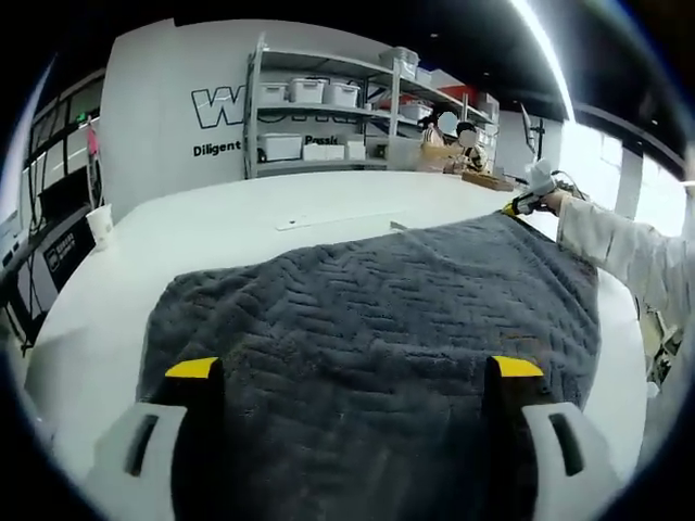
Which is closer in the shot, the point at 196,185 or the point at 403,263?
the point at 403,263

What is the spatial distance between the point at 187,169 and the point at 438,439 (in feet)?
8.78

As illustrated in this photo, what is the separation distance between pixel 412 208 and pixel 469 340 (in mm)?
388

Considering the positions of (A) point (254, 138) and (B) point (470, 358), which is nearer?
(B) point (470, 358)

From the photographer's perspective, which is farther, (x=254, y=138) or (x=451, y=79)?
(x=451, y=79)

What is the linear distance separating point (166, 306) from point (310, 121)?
278.4cm

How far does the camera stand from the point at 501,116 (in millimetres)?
4144

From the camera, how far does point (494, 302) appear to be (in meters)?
0.20

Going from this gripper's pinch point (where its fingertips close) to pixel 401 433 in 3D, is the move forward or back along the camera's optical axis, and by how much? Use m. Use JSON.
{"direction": "back", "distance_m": 0.025}

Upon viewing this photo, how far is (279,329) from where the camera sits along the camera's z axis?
0.538ft

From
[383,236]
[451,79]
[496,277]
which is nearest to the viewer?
[496,277]

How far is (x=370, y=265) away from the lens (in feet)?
0.85

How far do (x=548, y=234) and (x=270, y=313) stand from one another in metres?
0.69

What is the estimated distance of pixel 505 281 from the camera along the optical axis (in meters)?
0.24

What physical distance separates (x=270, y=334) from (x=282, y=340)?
1.1 cm

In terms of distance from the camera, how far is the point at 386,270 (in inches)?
9.87

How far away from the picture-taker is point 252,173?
5.810 feet

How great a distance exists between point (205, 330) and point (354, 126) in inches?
122.51

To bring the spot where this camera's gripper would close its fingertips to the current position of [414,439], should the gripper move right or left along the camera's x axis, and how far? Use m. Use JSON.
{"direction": "right", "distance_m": 0.037}

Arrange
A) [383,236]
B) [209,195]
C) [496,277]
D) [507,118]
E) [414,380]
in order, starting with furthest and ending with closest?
1. [507,118]
2. [209,195]
3. [383,236]
4. [496,277]
5. [414,380]

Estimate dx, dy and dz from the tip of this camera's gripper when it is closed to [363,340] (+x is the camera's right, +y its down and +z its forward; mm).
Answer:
(11, 8, 38)

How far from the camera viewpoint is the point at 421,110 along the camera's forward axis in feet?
8.01

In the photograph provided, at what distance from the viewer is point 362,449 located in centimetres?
9.1

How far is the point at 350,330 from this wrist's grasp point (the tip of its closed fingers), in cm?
4.7

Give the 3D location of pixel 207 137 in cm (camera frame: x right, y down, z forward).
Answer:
(-150.3, -128.7, 179.7)

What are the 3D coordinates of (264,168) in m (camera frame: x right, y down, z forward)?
(-0.802, -0.842, 1.883)

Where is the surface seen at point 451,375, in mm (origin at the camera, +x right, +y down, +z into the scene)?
(68, 78, 132)
